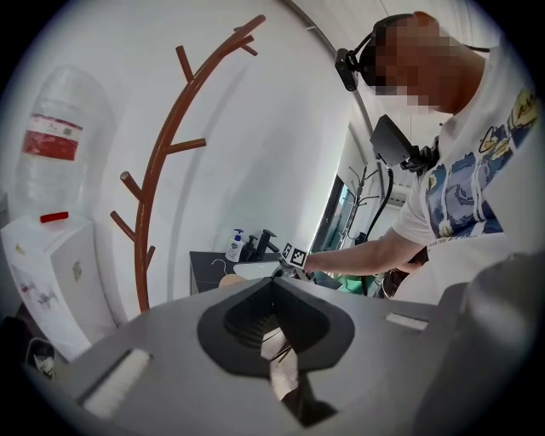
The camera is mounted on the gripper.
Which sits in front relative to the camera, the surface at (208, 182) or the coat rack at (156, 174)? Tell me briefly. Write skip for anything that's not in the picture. Closer: the coat rack at (156, 174)
